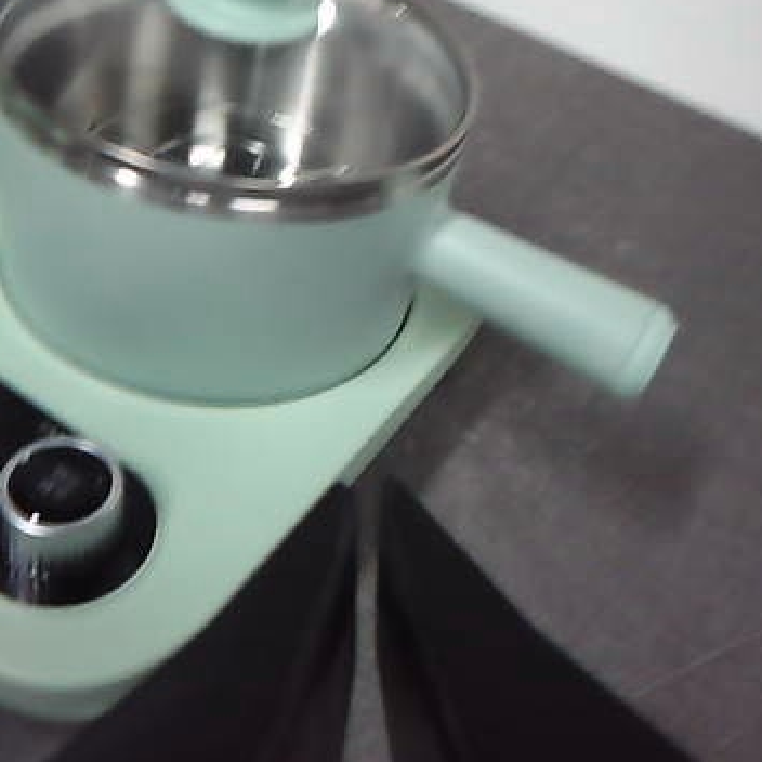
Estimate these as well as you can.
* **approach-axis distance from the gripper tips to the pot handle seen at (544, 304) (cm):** 17.1
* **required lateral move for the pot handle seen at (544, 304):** right
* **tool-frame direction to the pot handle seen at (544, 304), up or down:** down
